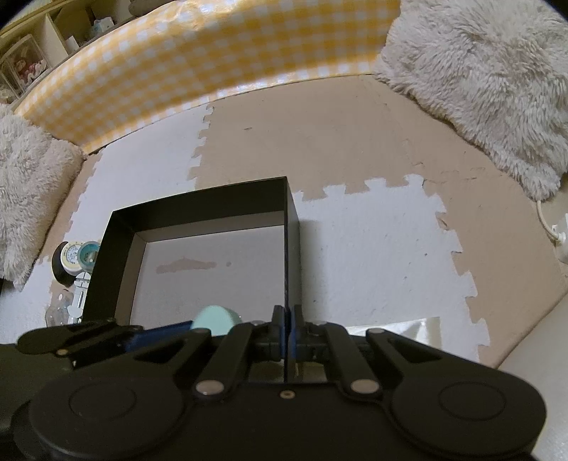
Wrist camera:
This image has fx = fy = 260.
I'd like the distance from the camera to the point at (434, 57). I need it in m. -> 0.249 meters
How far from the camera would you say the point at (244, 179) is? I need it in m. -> 0.322 meters
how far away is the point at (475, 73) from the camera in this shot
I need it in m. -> 0.210 meters
